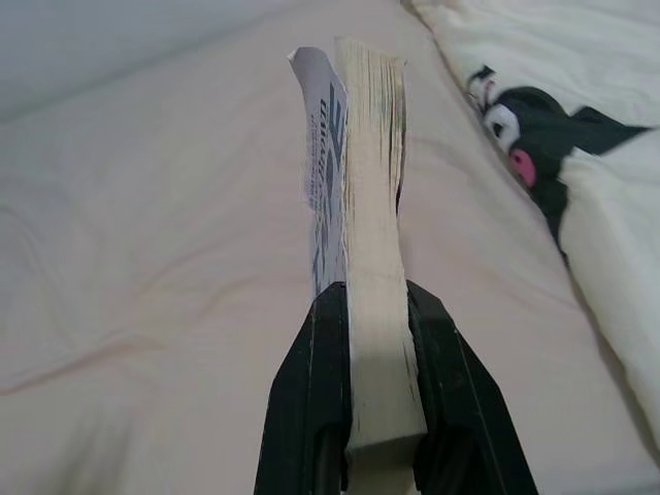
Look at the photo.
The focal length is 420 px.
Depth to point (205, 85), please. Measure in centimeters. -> Roughly 79.5 centimeters.
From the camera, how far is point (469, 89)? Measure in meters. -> Roughly 0.512 meters.
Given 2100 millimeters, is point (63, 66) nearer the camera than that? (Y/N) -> Y.
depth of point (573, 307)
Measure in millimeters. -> Roughly 362 millimeters.
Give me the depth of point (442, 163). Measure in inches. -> Roughly 19.4 inches.
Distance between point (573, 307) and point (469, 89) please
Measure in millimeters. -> Roughly 291 millimeters.
